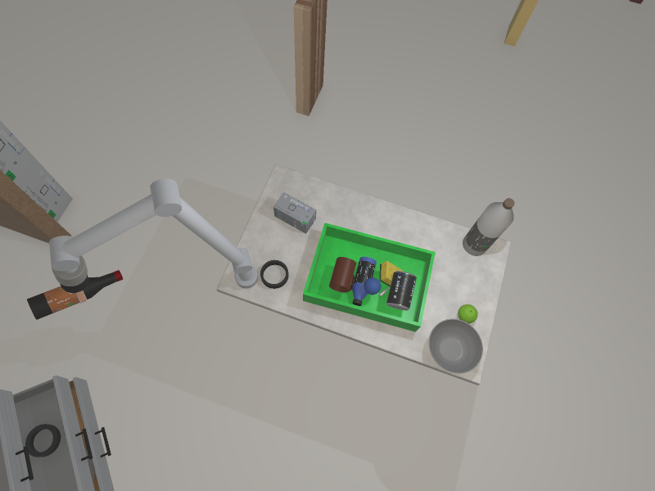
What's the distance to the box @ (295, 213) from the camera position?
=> 1.62 m
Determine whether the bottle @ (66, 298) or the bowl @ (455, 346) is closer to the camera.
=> the bottle
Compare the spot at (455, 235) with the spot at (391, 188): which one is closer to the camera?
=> the spot at (455, 235)
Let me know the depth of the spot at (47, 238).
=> 2.23 m
